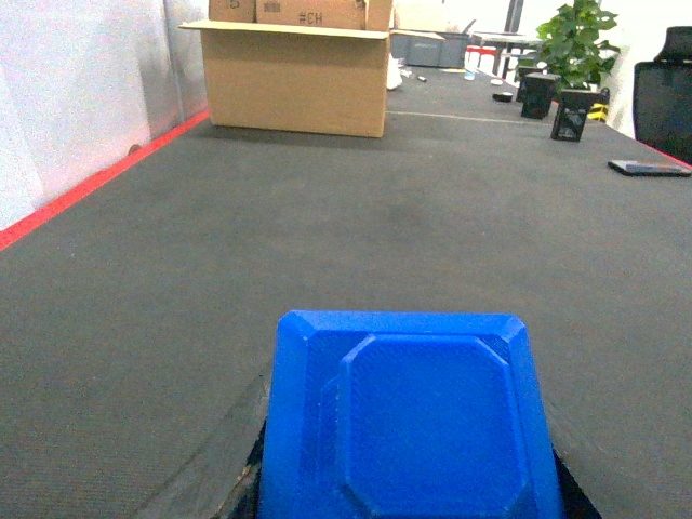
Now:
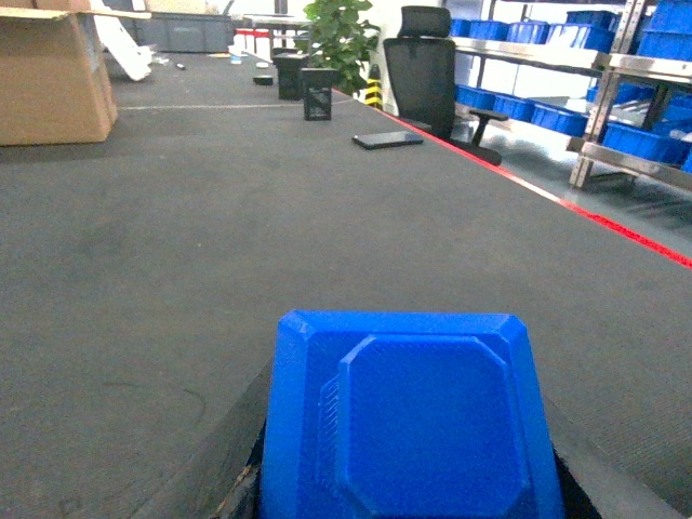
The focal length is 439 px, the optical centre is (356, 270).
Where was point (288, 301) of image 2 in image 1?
[576, 295]
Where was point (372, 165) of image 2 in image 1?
[633, 191]
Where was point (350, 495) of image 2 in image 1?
on the gripper
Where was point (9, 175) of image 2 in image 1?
[322, 156]
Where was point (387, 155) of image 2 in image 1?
[648, 183]
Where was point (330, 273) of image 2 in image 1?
[611, 281]
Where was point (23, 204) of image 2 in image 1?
[339, 179]
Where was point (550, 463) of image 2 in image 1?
on the gripper
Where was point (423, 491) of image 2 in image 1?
on the gripper
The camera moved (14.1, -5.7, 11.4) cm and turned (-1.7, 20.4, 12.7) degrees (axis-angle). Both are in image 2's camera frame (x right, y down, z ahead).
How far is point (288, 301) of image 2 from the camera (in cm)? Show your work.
In image 1: (576, 295)
Lens distortion: small
Without the rotation = (576, 295) rotated by (1.7, -20.4, -12.7) degrees = (404, 252)
Disparity in x = 404 - 288 = 116 px
Pixels from centre = 404 - 356 = 48 px
Depth = (focal length × move right - pixels from centre × move ahead) / disparity = (439 × 14.1 - 48 × 11.4) / 116 = (6189.9 - 547.2) / 116 = 5642.7 / 116 = 48.6 cm
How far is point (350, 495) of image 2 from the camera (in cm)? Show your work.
In image 1: it moves with the camera, so can't triangulate
Depth by eye ≈ 6.2 cm
